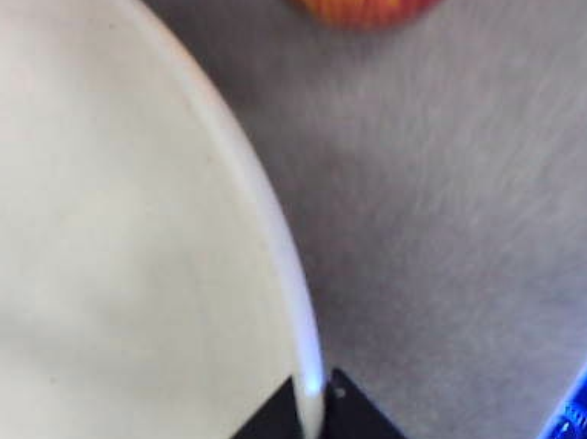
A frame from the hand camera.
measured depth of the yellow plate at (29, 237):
18.0 cm
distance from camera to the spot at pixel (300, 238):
23.9 cm
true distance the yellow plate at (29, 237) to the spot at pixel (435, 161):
12.9 cm
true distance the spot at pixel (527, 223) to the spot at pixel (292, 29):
10.5 cm
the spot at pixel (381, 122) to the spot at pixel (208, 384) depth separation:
8.7 cm
